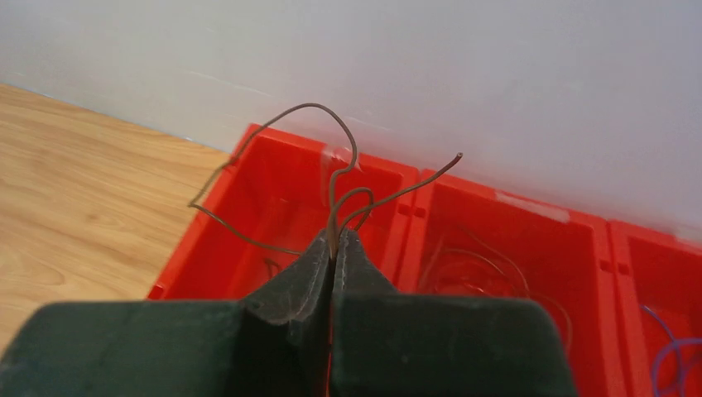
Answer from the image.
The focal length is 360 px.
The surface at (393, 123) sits 232 millimeters from the camera.
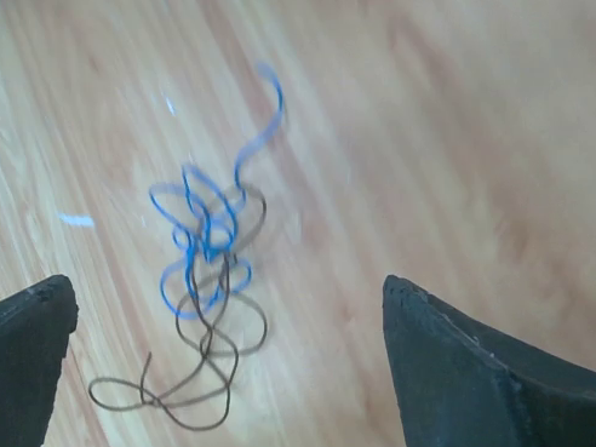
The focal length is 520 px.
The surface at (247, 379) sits 326 millimeters from the camera.
